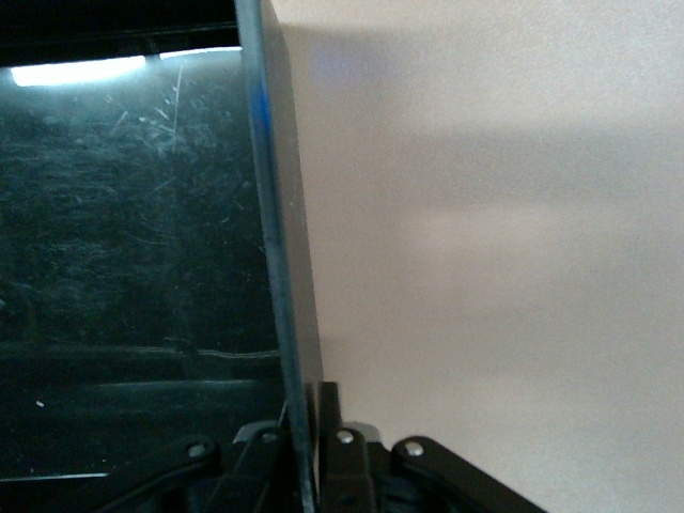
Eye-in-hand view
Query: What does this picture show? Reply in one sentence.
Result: A close view shows black gripper fingers at the edge of a dark, glossy bin-like object, with a plain pale surface beside it.
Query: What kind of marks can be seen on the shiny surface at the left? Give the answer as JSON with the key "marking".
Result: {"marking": "scratches and scuffs"}
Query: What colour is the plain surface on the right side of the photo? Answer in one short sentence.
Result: It is a pale pinkish beige.
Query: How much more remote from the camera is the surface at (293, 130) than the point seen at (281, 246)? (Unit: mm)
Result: Estimated 53mm.
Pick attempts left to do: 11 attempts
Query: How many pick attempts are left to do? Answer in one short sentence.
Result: There are 11 attempts left.
